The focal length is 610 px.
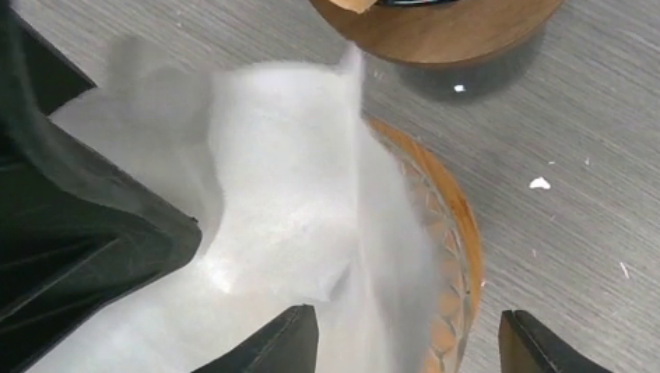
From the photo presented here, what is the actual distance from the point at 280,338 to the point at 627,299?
0.253 m

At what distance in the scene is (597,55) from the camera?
12.15 inches

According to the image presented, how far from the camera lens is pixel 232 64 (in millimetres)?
361

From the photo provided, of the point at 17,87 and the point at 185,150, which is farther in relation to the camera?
the point at 185,150

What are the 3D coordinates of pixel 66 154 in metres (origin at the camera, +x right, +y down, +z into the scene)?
(-0.038, -0.004, 0.096)

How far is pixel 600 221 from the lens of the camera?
1.010ft

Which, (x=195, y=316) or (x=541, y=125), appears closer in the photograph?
(x=195, y=316)

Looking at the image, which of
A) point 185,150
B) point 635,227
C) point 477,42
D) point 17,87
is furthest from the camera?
point 635,227

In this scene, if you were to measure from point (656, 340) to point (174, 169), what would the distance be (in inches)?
10.76

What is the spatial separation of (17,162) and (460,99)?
26.7 centimetres

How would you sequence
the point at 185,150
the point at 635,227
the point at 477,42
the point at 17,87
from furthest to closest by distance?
the point at 635,227 → the point at 477,42 → the point at 185,150 → the point at 17,87

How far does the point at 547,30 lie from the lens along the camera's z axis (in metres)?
0.316

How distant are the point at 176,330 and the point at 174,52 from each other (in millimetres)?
242

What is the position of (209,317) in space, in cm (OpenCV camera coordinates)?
(-3.1, 3.5, 16.1)

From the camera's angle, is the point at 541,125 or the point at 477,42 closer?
the point at 477,42

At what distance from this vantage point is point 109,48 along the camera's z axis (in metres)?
0.380

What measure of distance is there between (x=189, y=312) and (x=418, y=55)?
10.2cm

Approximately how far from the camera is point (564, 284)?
0.313 m

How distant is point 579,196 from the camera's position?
1.020 feet

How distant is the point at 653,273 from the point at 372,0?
25.3 cm

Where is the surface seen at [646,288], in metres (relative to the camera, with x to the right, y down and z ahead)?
(0.170, 0.054, 0.301)

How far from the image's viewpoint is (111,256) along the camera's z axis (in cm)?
13.6

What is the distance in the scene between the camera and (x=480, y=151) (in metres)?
0.325
